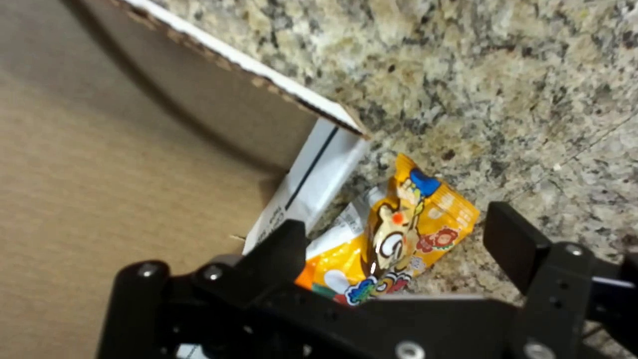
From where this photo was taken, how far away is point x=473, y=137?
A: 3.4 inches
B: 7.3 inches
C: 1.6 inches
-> B
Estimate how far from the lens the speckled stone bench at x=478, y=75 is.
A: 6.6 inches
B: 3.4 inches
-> A
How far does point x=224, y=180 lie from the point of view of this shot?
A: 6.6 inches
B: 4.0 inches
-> A
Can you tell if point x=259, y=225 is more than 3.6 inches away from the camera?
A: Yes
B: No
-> A
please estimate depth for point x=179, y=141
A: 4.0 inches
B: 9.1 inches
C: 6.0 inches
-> C
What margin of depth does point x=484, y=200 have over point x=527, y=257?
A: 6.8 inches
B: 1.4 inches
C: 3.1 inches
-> C
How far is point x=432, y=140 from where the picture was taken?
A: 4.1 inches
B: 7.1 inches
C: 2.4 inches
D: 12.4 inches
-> B
